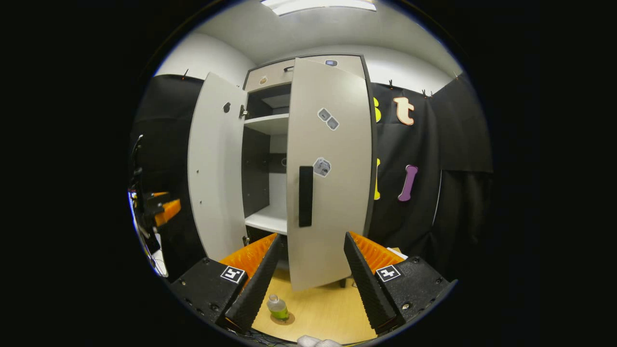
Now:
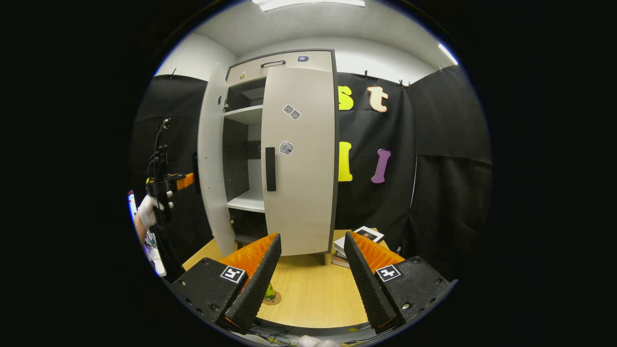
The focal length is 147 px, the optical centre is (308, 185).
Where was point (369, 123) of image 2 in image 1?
[398, 136]
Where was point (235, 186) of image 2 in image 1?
[253, 202]
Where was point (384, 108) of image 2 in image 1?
[411, 120]
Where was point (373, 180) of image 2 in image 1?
[400, 197]
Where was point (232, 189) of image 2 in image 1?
[250, 205]
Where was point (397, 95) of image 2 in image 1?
[422, 106]
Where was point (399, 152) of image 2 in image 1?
[425, 167]
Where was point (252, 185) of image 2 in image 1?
[273, 201]
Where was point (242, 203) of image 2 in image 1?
[261, 221]
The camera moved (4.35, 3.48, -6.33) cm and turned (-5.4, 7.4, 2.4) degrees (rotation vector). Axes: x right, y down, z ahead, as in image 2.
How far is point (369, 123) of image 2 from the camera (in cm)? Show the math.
Match in image 1: (398, 136)
Lens distortion: too large to triangulate
Estimated depth ~ 88.6 cm
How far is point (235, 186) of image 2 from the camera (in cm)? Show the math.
Match in image 1: (253, 202)
Lens distortion: too large to triangulate
Estimated depth ~ 71.7 cm
